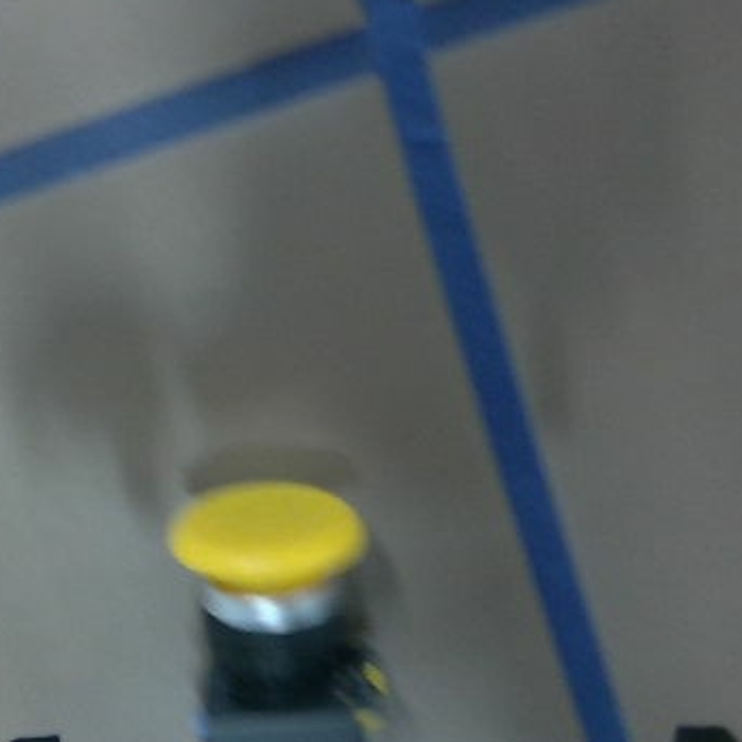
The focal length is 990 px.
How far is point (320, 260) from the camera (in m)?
0.212
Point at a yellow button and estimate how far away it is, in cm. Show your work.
Position in the image: (260, 539)
Opposite edges: (170, 538), (367, 538)
Size in the image = 367 − 170 = 197 px
Actual size ≈ 4.0 cm
Distance from the camera = focal length × actual size / size in the image = 990 × 4.0 / 197 = 20.1 cm
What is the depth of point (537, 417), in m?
0.218
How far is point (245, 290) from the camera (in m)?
0.213
